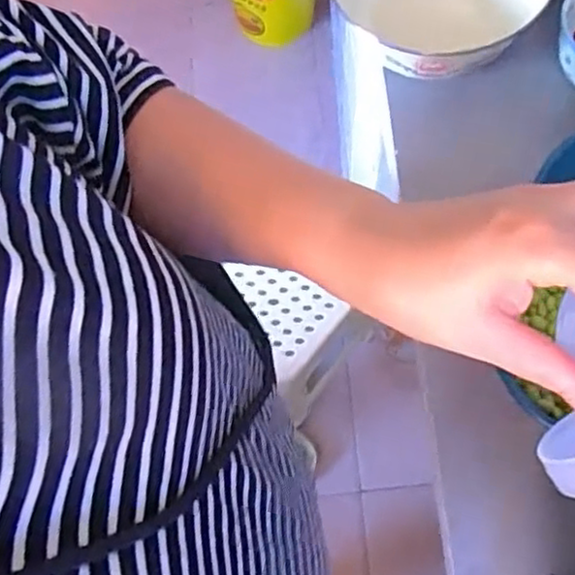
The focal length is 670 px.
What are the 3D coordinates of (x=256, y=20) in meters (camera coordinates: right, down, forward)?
(-0.065, -0.581, 1.434)

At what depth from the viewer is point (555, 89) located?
25.82 inches

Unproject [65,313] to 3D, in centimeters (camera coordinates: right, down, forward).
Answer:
(-7.3, 0.8, 22.6)

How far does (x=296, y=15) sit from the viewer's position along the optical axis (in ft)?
4.560

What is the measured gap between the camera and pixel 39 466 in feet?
0.675

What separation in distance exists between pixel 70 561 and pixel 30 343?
0.066m

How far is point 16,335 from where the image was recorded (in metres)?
0.213

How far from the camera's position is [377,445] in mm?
1244

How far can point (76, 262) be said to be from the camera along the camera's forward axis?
23.7 centimetres

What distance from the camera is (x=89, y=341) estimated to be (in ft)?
0.755

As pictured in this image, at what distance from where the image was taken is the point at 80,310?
0.756 feet

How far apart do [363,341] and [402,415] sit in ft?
0.506

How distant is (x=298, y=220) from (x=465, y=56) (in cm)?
33.8

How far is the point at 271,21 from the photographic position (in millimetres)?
1425

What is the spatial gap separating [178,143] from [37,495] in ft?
0.621

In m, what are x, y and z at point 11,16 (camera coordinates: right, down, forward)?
(-0.123, -0.122, 0.299)
